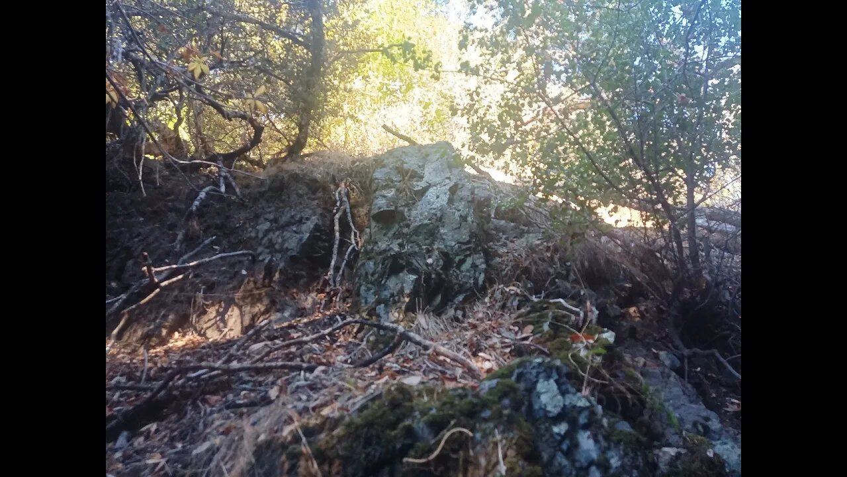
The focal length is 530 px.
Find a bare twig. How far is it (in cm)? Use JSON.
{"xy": [203, 260], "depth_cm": 320.1}
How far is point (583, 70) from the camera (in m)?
3.19
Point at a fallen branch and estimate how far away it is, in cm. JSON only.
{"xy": [392, 328], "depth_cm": 283.9}
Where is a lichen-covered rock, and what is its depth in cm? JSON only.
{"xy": [423, 232], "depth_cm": 323.9}
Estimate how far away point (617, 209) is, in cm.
340.5
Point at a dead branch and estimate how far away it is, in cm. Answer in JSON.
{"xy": [189, 368], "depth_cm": 257.4}
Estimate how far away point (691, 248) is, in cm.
328.5
